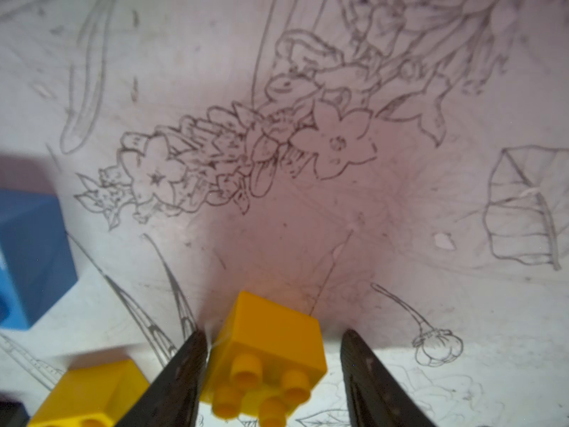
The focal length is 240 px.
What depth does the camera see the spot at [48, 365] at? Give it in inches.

It's about 3.9 inches away.

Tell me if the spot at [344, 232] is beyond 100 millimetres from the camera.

no

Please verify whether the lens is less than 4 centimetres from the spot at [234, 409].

no

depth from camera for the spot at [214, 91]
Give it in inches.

The spot at [214, 91] sits about 2.3 inches away.

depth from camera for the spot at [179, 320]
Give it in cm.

Somewhere near 9.0 centimetres.

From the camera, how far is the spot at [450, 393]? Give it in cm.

11.5 centimetres.

